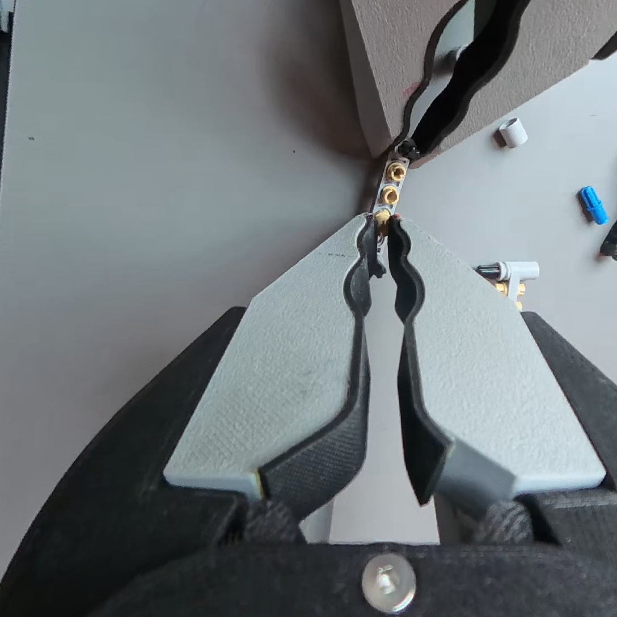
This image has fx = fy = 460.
Looking at this photo, what's the depth of the spot at 107,599, in meters? Number only.
Answer:
0.060
Check whether the distance from the camera to the spot at 481,392 is below 0.05 metres. Answer yes or no.
Answer:
No
Distance of the spot at 218,202 relative to the spot at 73,280, in meters? Number only.
Answer:
0.057
Tell me the distance between the camera and the spot at 376,47. In meters, please. Number only.
Answer:
0.100
At what distance from the camera does the spot at 218,202 appear, in meters? Number only.
Answer:
0.161
Find the distance between the spot at 73,280 and the camera. In meters, please. Number only.
Answer:
0.174
please estimate depth for the spot at 84,421
In meters, please. Number only.
Answer:
0.199
Straight-line distance, the spot at 376,47 to the spot at 481,392, in meters? Number only.
Answer:
0.080
